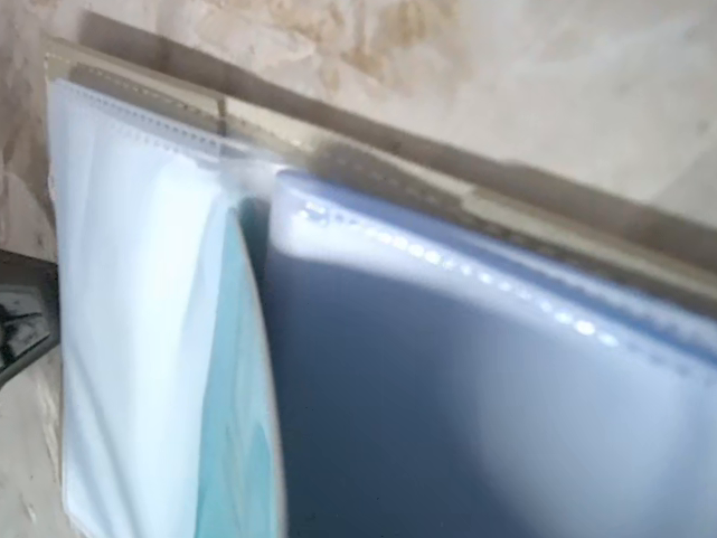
Pixel (366, 507) appears at a camera distance of 9.6 centimetres.
From the viewpoint of this photo, pixel (635, 458) is 7.3 centimetres away.
Measured from the camera, pixel (434, 509) is 8.9 centimetres away.
Comparing pixel (299, 153) with pixel (91, 116), the object at greater depth is pixel (91, 116).
Relative to the camera, pixel (16, 307) sits at a depth of 15.0 centimetres.
The z-distance from the camera to pixel (200, 407) is 12.0 centimetres.
